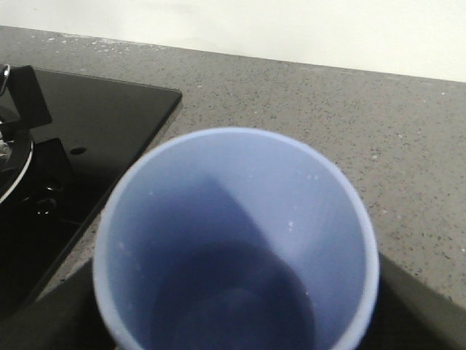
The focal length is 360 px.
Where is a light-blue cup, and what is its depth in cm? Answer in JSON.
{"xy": [235, 243], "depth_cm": 14.8}
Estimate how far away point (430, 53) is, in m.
0.364
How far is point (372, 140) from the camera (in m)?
0.303
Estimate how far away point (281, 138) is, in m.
0.118
